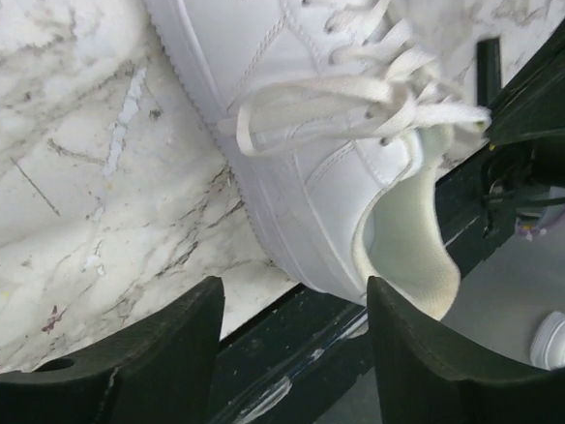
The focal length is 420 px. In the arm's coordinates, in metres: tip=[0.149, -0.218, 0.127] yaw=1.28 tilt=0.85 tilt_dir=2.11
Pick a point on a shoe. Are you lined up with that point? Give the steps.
Shoe: pixel (332, 109)
Going straight down, the gripper lands at: (173, 219)
Offset right in the picture ≈ 0.042 m
Offset up in the picture ≈ 0.058 m
Picture right, in the arm's axes = (cos(yaw), sin(yaw)) = (cos(1.28), sin(1.28)) = (0.287, 0.958)
Picture up, in the arm's axes = (-sin(yaw), cos(yaw)) = (-0.958, 0.287)
Move = offset right × picture right + offset up × picture up = 0.042 × (0.287, 0.958) + 0.058 × (-0.958, 0.287) = (-0.044, 0.057) m
Target = tip + move = (0.149, -0.218) + (-0.044, 0.057) = (0.105, -0.161) m
Length of the move = √((-0.044)² + 0.057²) = 0.072 m
Lined up (within 0.02 m)? 0.072 ≥ 0.02, so no
